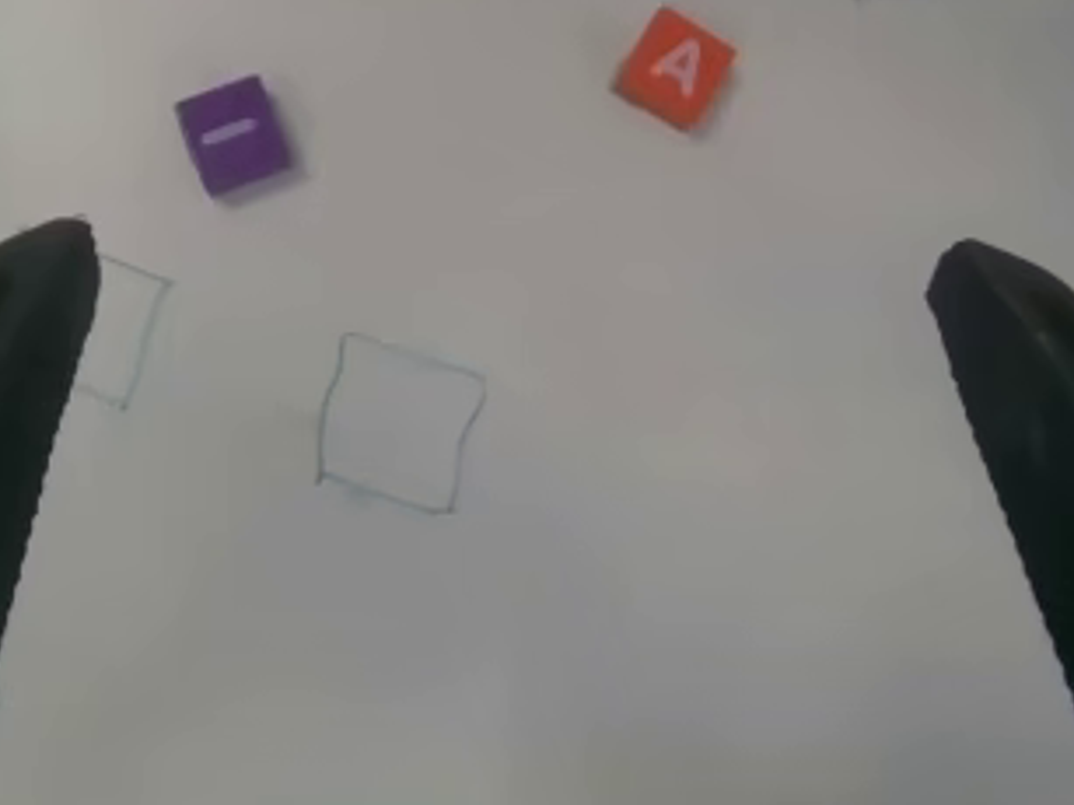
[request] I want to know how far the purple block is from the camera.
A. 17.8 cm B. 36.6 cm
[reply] B
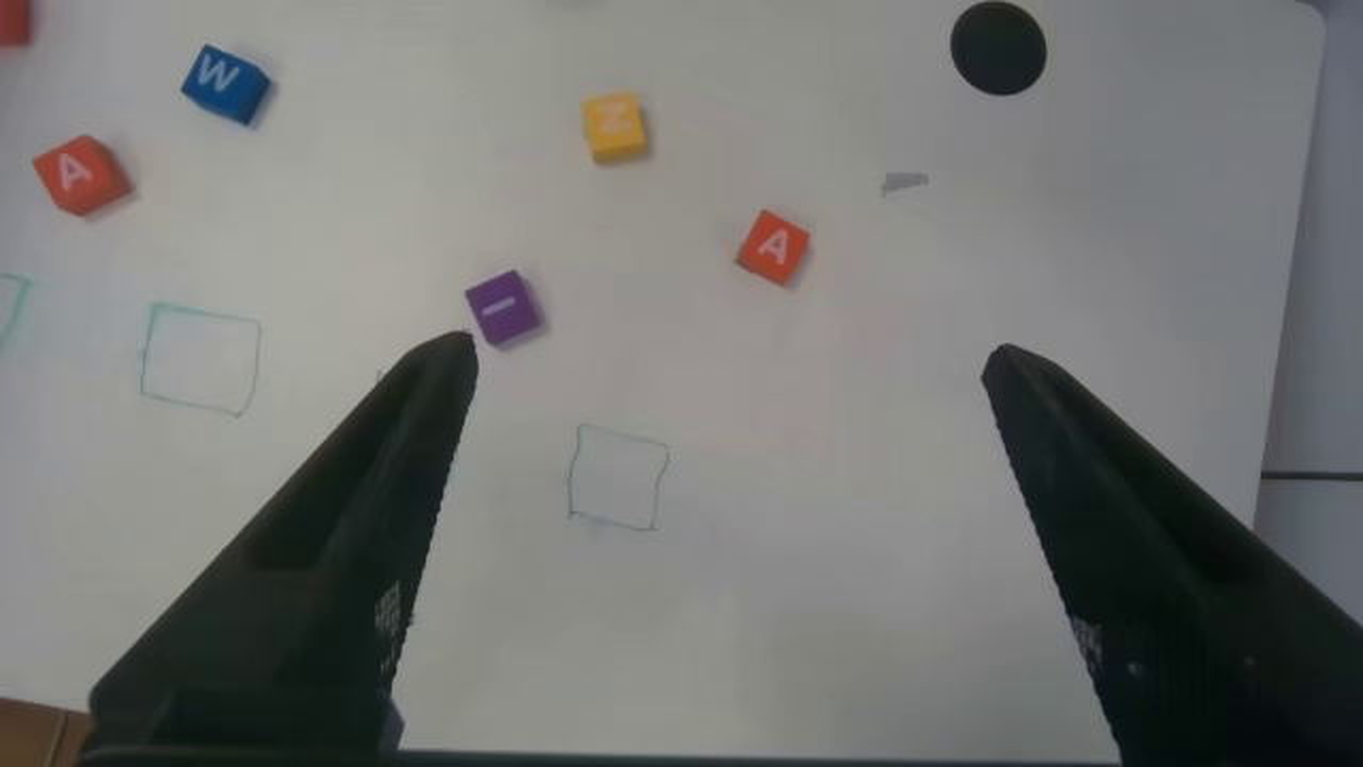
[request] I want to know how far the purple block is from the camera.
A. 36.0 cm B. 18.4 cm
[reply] A
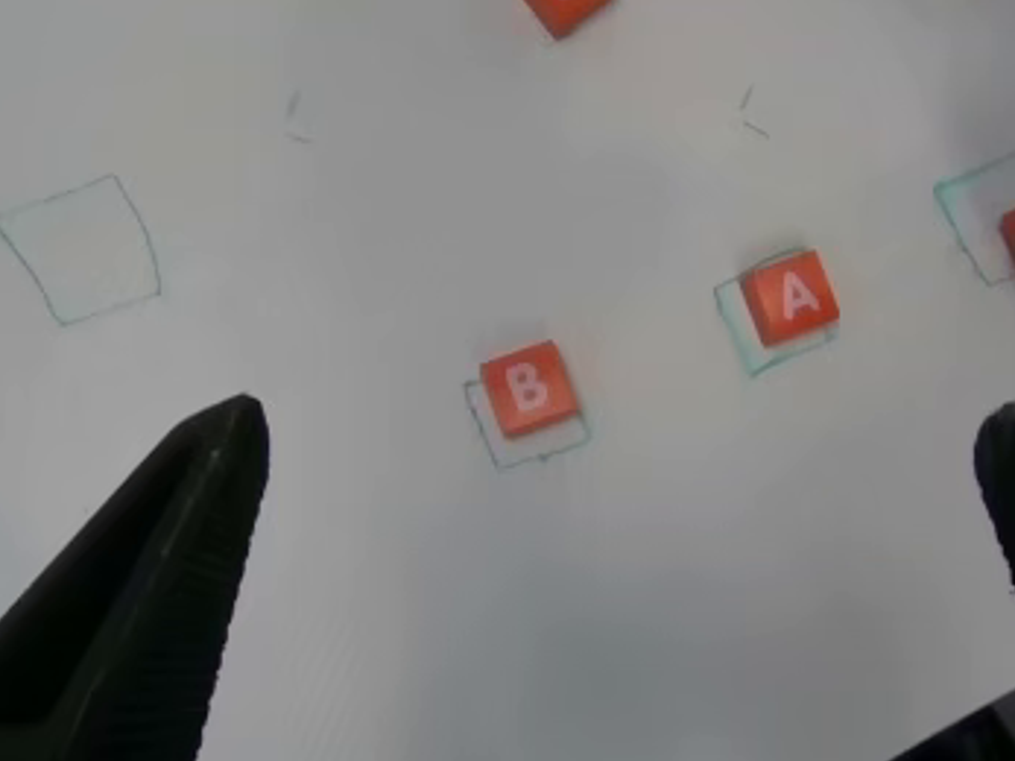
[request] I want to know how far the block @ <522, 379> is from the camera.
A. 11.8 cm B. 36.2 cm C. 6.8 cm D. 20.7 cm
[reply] B
